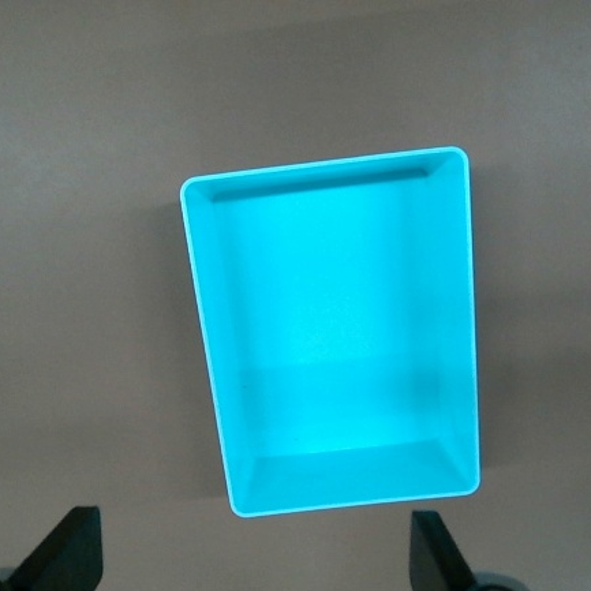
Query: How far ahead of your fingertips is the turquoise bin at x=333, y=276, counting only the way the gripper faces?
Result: 39.3 centimeters.
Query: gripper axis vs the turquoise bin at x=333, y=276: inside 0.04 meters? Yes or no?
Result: No.
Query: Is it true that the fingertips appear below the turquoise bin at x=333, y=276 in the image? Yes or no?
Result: Yes.
